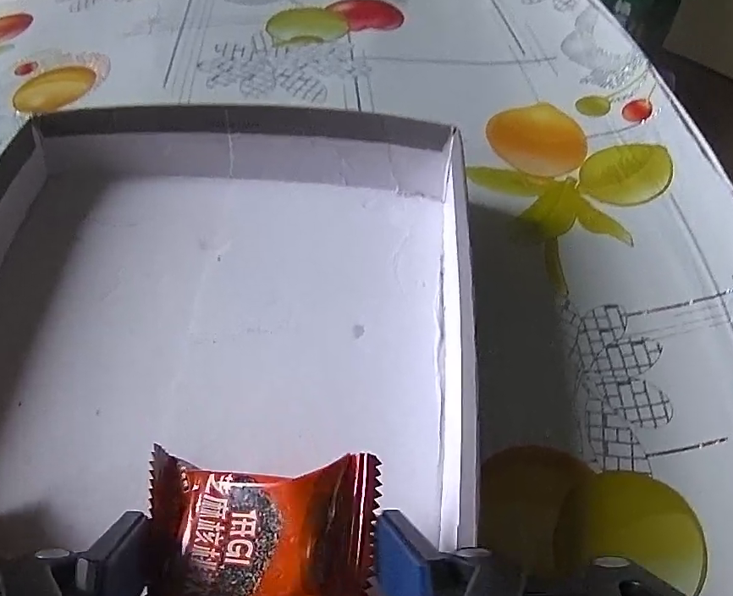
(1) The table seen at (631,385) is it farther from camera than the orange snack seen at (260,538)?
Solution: yep
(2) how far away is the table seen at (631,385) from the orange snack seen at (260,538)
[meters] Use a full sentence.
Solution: The orange snack seen at (260,538) and the table seen at (631,385) sit about 0.154 meters from each other.
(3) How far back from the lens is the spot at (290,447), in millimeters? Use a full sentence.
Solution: The spot at (290,447) lies at roughly 199 millimeters from the camera.
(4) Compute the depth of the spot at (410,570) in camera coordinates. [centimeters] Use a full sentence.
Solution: The spot at (410,570) is at a depth of 10.8 centimeters.
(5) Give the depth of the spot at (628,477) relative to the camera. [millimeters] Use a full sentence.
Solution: The spot at (628,477) appears at a camera distance of 199 millimeters.
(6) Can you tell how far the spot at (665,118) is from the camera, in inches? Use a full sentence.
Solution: The spot at (665,118) has a depth from the camera of 11.5 inches.
